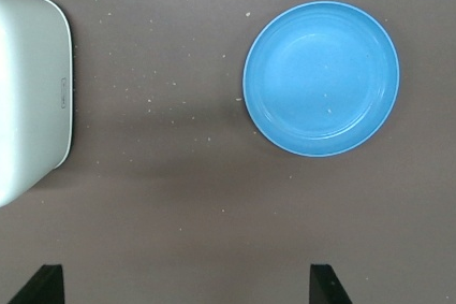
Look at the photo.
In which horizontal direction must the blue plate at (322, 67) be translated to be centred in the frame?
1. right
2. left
2
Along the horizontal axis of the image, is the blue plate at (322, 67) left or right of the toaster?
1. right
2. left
1
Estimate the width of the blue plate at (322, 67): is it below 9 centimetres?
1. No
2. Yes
1
